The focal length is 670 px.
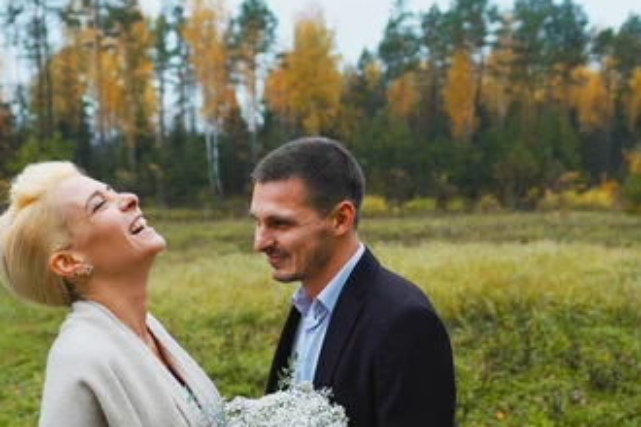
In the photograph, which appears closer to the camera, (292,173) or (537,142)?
(292,173)

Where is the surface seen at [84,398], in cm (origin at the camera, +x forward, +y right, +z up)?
(163, -57, -45)

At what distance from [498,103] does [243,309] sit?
4317 centimetres

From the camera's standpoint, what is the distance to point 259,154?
40703mm

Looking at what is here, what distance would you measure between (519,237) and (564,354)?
12440 millimetres

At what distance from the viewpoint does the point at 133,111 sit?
45.5 metres

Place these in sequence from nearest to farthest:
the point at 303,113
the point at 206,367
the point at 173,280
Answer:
the point at 206,367 → the point at 173,280 → the point at 303,113

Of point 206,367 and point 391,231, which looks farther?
point 391,231

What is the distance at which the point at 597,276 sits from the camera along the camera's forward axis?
422 inches

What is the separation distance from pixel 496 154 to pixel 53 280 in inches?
1496

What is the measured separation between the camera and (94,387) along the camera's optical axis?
5.30ft

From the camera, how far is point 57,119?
5062 cm

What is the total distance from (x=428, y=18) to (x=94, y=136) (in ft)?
89.2

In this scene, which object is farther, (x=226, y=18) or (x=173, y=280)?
(x=226, y=18)

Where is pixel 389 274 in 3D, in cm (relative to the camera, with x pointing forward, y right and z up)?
(203, 21, -19)

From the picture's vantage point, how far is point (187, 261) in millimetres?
18068

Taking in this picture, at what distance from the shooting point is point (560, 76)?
54138 mm

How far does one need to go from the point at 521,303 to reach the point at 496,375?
2.31 m

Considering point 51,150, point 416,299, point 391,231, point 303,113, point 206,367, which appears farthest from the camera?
point 303,113

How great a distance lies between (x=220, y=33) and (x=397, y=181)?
47.5 feet

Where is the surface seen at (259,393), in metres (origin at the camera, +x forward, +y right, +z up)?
(7.31, -0.67, -1.99)

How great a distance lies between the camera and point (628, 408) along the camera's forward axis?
6176mm

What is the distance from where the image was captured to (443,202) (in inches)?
1498
